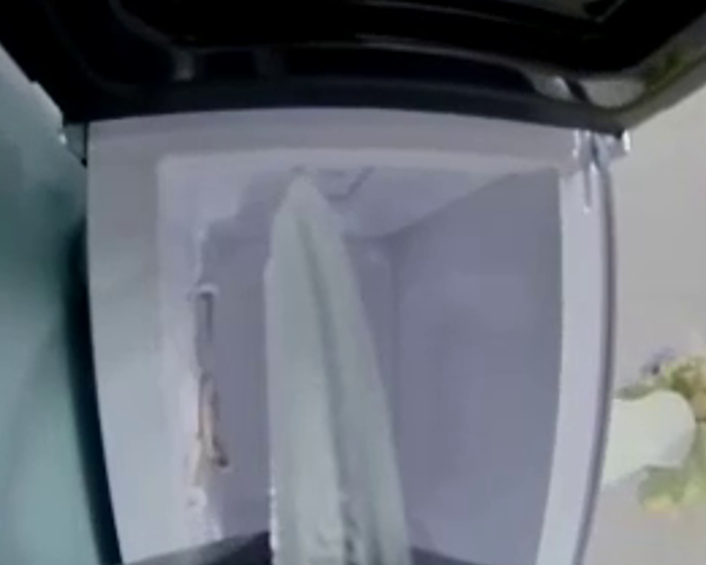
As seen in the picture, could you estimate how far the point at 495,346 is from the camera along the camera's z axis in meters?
0.240

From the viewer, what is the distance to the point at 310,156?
162 millimetres

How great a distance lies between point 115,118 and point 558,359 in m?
0.216

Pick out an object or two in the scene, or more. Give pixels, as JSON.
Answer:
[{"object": "plate", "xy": [329, 463]}]

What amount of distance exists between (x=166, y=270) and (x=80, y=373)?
5.7cm

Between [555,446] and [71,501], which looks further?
[555,446]

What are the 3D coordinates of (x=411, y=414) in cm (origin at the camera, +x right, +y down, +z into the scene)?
(5.5, 11.9, 36.2)

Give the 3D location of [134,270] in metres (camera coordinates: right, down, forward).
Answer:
(-0.083, -0.006, 0.142)

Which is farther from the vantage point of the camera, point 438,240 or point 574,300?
point 438,240

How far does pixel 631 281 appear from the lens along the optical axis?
1.615ft

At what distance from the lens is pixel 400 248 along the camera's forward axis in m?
0.397

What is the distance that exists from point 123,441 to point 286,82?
14.8cm

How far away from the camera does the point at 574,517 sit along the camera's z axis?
183mm

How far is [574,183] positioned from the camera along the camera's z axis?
18.6cm

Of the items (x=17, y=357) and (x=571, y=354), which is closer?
(x=17, y=357)

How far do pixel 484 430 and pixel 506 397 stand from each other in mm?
33

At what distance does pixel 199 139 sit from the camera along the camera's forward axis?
0.145 metres

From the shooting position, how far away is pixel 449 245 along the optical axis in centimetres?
30.1
